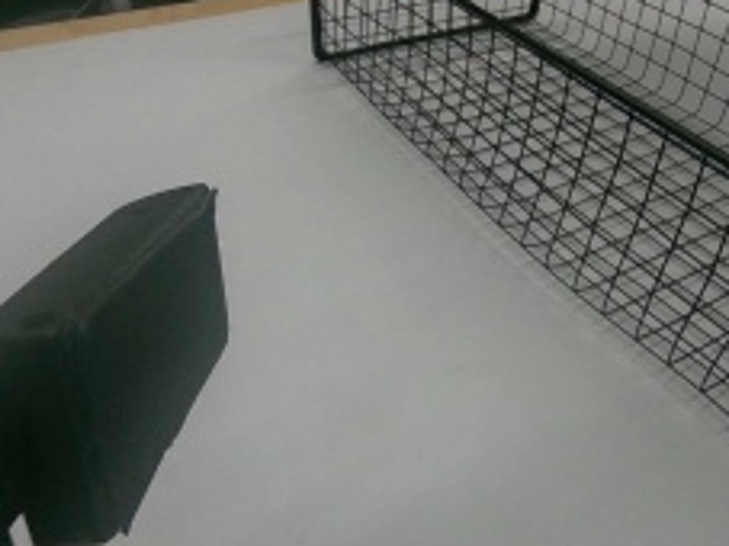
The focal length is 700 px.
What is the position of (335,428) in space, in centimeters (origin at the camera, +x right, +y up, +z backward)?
(-0.7, -4.3, -19.8)

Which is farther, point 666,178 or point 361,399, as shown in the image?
point 666,178

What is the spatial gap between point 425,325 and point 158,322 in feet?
0.489

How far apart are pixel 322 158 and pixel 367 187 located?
0.096 feet

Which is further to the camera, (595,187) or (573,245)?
(595,187)

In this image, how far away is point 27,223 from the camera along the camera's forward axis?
0.881ft

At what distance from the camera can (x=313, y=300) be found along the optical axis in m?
0.238

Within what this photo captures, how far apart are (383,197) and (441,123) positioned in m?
0.068

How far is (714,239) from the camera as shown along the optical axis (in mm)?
265

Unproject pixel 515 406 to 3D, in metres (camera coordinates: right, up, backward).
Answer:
(0.045, -0.039, -0.203)

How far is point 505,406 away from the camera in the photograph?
20.3 centimetres

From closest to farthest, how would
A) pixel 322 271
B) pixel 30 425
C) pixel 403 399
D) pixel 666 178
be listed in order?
pixel 30 425
pixel 403 399
pixel 322 271
pixel 666 178

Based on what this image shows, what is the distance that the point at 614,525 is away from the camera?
17.4 centimetres

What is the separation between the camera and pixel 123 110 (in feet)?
1.093

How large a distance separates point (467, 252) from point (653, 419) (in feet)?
0.297

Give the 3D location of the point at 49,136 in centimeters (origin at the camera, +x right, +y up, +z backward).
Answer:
(-13.4, 5.9, -31.6)

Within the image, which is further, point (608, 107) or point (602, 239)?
point (608, 107)

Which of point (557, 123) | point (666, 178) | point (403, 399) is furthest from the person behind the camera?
point (557, 123)

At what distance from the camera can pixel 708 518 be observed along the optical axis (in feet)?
0.573

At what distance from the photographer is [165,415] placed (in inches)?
3.52

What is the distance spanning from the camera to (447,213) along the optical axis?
27.6cm

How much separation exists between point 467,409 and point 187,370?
4.84 inches
